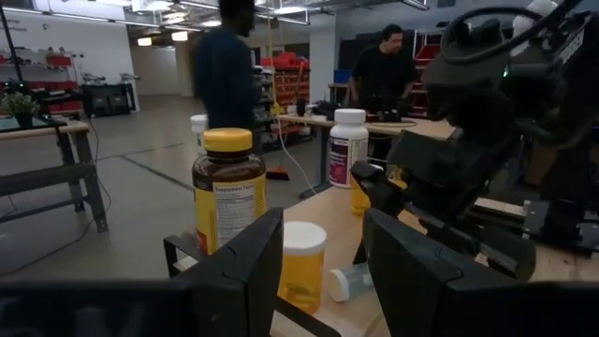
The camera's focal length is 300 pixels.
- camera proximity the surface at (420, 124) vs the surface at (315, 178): the surface at (420, 124)
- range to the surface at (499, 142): 0.26 m
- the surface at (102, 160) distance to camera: 4.13 m
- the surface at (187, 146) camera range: 4.75 m
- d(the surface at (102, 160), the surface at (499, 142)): 4.84 m
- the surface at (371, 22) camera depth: 5.23 m
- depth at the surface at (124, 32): 5.58 m
